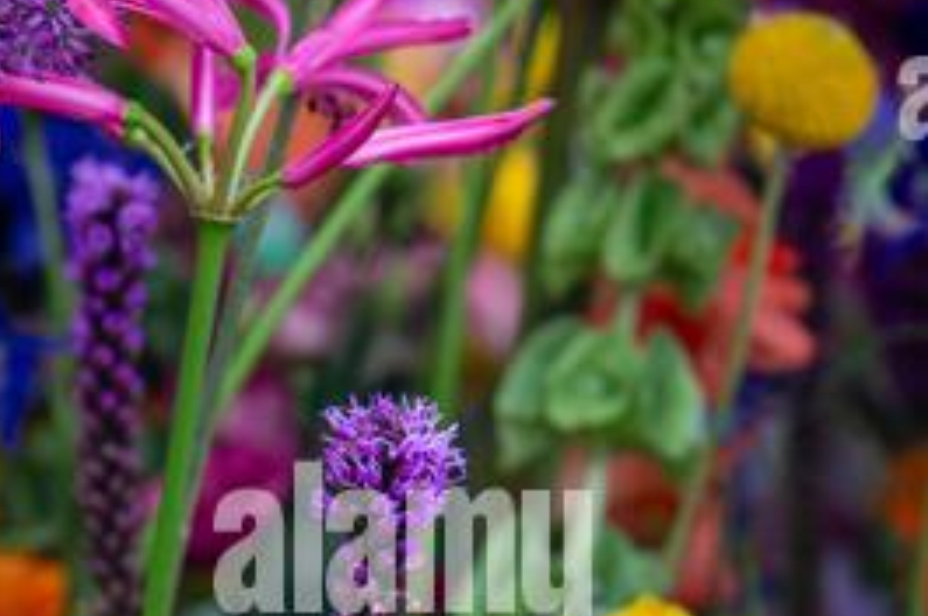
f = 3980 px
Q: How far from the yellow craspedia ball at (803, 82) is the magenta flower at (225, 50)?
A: 0.229 meters.
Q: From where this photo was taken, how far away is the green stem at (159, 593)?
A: 0.805 meters.
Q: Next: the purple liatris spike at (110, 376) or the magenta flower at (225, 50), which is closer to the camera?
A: The magenta flower.
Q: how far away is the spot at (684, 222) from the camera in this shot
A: 1.045 meters.
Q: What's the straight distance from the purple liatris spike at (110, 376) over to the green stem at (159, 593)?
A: 0.147 meters.
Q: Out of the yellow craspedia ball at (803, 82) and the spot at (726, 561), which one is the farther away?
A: The spot at (726, 561).
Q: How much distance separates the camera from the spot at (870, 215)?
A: 1.090 meters.
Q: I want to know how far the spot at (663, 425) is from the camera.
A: 1.044 meters.
